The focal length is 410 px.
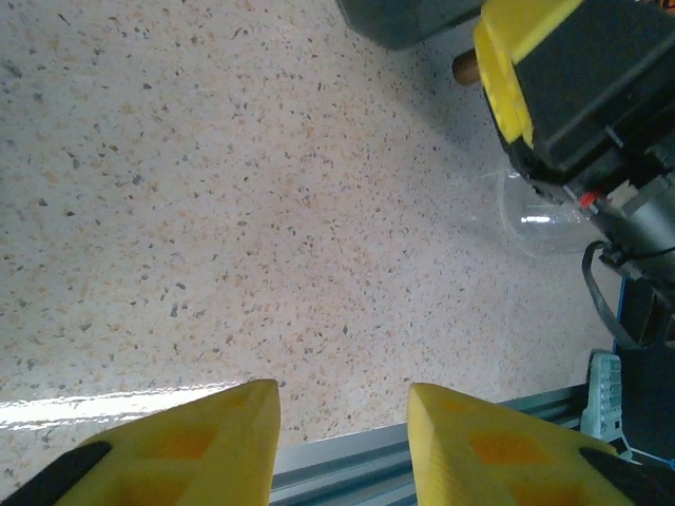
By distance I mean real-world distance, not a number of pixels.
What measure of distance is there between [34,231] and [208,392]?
0.093 meters

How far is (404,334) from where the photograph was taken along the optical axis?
27.2 centimetres

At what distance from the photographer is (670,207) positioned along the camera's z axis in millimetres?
167

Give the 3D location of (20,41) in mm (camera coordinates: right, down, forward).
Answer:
(-99, -66, 127)

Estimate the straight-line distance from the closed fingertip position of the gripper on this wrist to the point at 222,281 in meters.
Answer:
0.104

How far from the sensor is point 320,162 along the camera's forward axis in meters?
0.212

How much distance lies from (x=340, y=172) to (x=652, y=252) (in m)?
0.152

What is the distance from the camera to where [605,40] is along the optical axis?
145 mm

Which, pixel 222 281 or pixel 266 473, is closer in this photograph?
pixel 266 473

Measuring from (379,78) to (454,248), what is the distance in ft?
0.441

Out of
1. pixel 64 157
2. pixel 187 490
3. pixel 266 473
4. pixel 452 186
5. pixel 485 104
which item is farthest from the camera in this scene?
pixel 485 104

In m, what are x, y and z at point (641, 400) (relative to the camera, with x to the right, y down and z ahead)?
(0.487, 0.236, 0.649)

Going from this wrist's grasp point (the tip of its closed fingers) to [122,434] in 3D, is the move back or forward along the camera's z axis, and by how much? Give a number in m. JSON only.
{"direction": "back", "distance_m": 0.027}

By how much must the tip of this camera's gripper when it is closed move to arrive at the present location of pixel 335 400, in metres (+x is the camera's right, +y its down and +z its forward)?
(-0.002, 0.050, 0.141)

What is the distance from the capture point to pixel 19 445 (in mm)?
135

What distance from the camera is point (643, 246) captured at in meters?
0.181

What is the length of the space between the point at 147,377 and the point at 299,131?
0.130 m

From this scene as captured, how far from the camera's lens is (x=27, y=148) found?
5.14 inches

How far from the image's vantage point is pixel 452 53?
0.284 metres

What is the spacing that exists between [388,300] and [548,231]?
0.256m

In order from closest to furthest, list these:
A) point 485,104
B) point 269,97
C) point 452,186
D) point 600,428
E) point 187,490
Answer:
point 187,490 < point 269,97 < point 452,186 < point 485,104 < point 600,428

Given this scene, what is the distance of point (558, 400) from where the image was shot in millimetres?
491

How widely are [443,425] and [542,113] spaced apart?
13.3cm

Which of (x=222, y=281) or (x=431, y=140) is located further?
(x=431, y=140)

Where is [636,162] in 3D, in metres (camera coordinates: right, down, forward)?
(0.120, -0.036, 0.163)

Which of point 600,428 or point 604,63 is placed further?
point 600,428

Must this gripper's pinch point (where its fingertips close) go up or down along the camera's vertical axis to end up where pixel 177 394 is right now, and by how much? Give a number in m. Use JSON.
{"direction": "down", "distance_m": 0.025}
